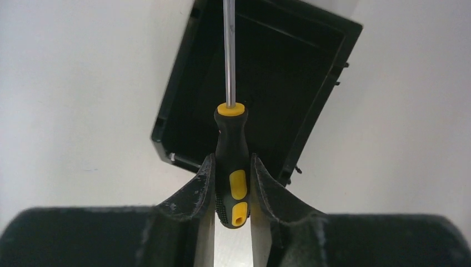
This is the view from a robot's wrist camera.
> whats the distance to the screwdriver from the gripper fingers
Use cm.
2.5cm
